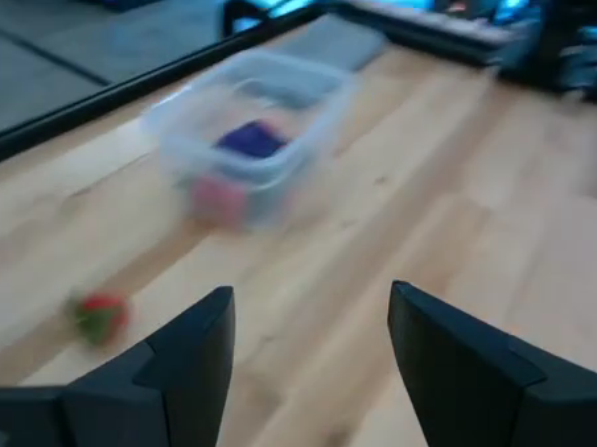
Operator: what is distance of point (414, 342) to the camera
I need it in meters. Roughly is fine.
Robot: ~0.09 m
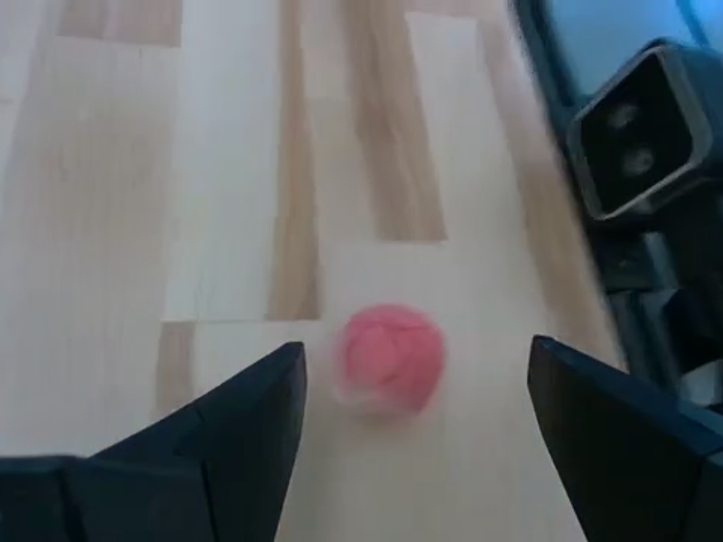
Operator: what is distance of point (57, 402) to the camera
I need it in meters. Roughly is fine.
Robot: ~0.12 m
